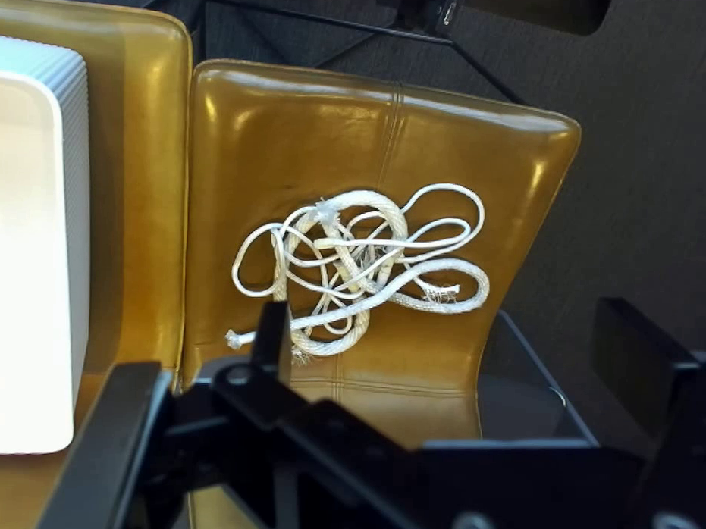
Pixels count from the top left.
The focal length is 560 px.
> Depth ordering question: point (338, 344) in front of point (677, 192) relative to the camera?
Yes.
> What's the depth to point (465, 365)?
Around 81.5 centimetres.
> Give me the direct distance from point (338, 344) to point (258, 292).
Around 13.8 centimetres.
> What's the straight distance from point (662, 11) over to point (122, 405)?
Around 165.3 centimetres.
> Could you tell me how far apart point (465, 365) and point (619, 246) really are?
Around 114.3 centimetres.
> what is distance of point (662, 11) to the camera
Around 138.9 centimetres.
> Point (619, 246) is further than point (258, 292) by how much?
Around 103.0 centimetres.
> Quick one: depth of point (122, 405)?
Around 10.5 centimetres.
